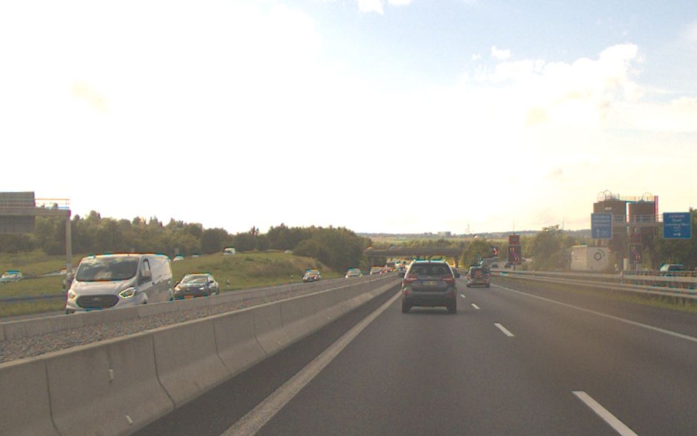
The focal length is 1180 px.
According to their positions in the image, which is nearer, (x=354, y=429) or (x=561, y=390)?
(x=354, y=429)

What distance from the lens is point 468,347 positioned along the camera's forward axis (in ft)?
73.4

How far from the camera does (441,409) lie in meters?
12.7

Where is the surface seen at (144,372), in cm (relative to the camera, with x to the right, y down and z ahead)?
(-203, 148, 1199)

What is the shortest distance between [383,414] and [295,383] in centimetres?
366

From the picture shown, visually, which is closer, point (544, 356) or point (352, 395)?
point (352, 395)

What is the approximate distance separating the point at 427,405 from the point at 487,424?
1.66 m

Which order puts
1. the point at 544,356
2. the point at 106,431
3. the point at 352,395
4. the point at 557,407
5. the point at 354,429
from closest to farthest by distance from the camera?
the point at 106,431 → the point at 354,429 → the point at 557,407 → the point at 352,395 → the point at 544,356

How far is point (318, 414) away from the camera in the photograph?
12.3 meters

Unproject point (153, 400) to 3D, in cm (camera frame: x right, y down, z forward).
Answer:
(-192, 173, 1182)

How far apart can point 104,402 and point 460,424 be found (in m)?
3.41

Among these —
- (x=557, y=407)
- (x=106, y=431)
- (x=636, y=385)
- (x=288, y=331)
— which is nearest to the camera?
(x=106, y=431)

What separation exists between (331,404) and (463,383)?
3.00 m

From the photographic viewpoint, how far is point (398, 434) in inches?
426

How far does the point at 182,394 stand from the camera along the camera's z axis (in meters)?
12.9

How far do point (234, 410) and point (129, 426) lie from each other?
7.58 feet

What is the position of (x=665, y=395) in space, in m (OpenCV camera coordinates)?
(3.82, 2.04, 13.88)

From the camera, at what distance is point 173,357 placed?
522 inches

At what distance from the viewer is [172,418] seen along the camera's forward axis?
11795 mm

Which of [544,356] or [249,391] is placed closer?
[249,391]

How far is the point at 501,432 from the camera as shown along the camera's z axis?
35.7 ft

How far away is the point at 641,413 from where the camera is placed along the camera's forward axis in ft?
40.4

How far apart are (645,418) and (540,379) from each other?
15.0 feet
